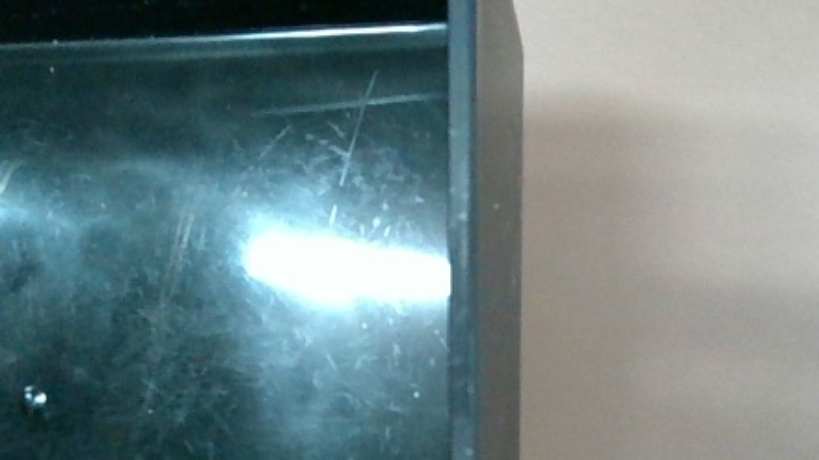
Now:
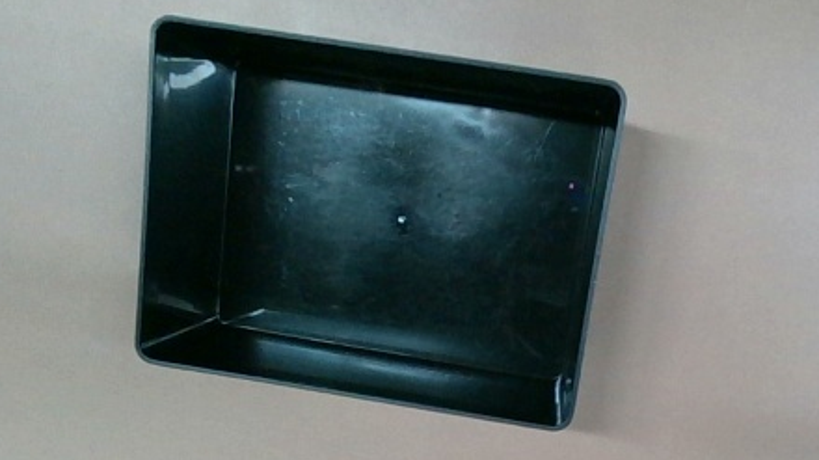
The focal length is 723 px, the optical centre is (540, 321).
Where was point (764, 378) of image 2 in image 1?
out of view
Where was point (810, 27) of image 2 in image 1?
out of view
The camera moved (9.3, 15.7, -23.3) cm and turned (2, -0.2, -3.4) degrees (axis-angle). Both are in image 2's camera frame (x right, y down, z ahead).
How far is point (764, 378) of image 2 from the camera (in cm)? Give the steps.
Match in image 1: out of view, so can't triangulate
Depth: about 59.7 cm
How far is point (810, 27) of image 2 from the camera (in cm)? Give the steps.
Match in image 1: out of view, so can't triangulate
Depth: about 55.0 cm
